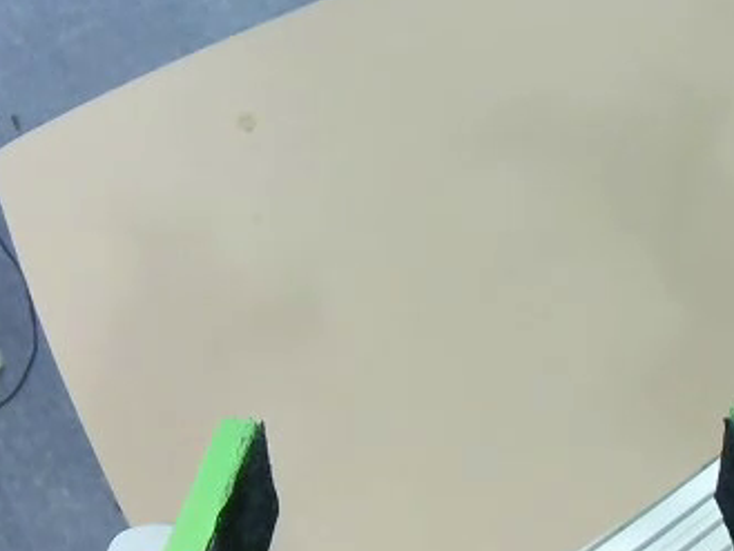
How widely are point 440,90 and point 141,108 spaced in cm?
30.3

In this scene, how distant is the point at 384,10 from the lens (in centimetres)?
82.6

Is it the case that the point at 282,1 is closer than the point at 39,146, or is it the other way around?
the point at 39,146

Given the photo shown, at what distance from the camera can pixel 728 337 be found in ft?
2.32

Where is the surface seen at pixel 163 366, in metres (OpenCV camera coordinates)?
(-0.181, 0.082, 0.704)

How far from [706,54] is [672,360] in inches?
13.91

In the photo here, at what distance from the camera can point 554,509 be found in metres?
0.66

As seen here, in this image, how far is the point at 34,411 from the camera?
1.58 m

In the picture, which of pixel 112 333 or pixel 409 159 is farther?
pixel 409 159

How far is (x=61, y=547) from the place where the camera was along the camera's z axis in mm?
1491

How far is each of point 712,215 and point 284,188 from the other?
420 millimetres

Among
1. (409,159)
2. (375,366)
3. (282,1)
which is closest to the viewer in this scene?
(375,366)

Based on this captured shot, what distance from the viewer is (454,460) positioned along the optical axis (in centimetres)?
67.6

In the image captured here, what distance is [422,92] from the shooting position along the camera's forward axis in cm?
79.3

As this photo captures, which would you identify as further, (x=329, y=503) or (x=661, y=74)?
(x=661, y=74)

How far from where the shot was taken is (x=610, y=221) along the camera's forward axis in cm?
74.7

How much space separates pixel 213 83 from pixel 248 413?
0.33 metres

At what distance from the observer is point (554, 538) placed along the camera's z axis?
0.65 metres

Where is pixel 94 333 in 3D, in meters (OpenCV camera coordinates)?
(-0.249, 0.055, 0.712)

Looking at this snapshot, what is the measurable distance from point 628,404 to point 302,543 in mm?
308

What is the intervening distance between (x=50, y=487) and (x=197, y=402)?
3.371 ft

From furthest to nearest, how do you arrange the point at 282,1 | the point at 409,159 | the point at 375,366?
the point at 282,1 → the point at 409,159 → the point at 375,366

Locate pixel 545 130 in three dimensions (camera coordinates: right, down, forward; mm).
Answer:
(175, -143, 778)
